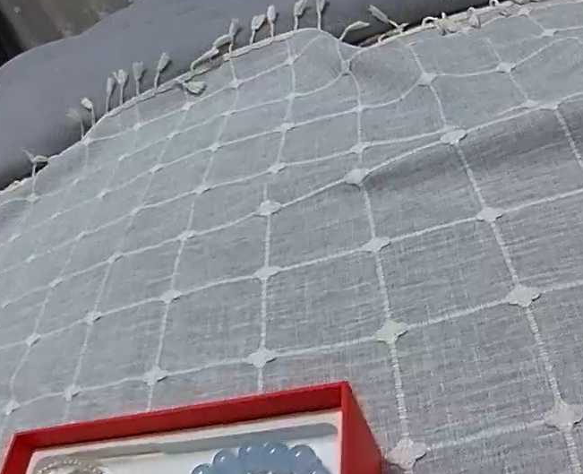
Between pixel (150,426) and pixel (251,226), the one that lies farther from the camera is pixel (251,226).
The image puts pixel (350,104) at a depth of 499 mm.
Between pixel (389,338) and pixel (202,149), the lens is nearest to pixel (389,338).
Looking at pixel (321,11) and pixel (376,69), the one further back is pixel (321,11).
